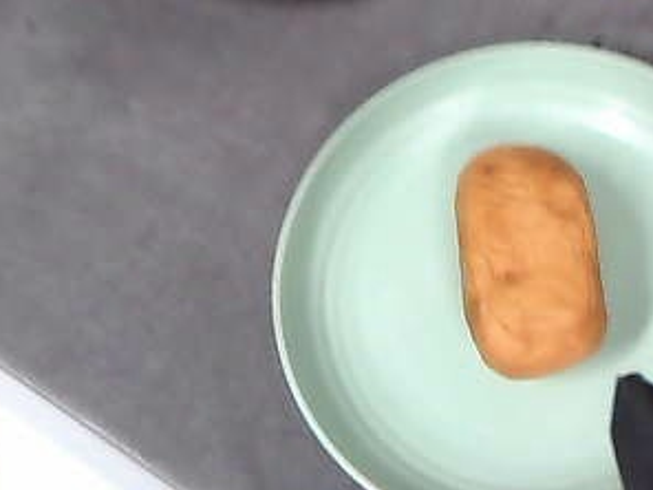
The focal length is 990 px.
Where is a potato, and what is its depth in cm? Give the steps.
Location: (534, 301)
Edges: (514, 147), (543, 374)
Size in the image = sqrt((543 - 514)^2 + (374 - 147)^2) = 229 px
Real size: about 8.8 cm
Distance = focal length * real size / size in the image = 990 * 8.8 / 229 = 38.0 cm
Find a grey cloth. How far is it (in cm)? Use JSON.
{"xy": [58, 140], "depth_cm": 51.1}
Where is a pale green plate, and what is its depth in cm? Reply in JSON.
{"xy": [490, 460], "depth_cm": 38.3}
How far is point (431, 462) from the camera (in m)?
0.388
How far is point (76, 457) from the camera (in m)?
0.443
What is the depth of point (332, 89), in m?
0.472
